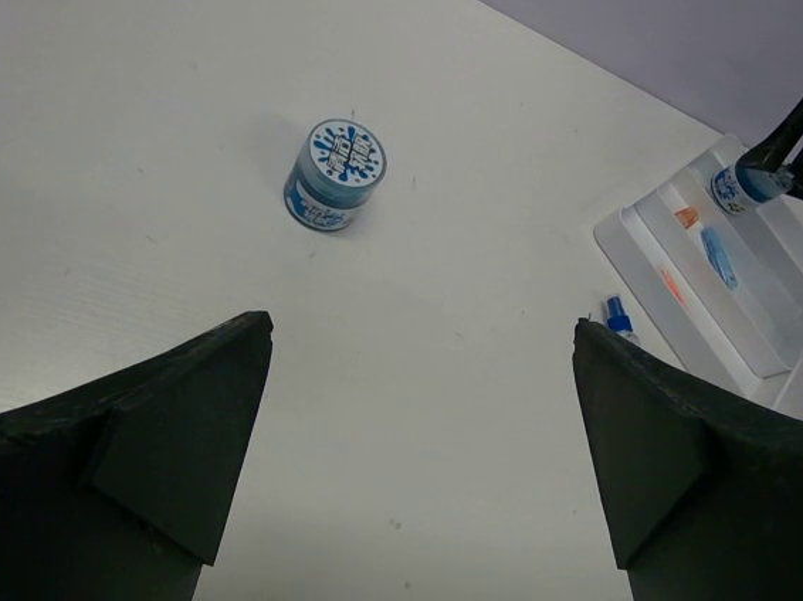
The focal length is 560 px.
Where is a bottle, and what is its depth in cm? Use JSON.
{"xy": [742, 189], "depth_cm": 69.3}
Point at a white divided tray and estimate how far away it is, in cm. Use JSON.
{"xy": [742, 335], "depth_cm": 64.4}
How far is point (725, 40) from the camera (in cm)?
72.1
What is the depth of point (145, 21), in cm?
46.2
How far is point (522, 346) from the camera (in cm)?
51.1
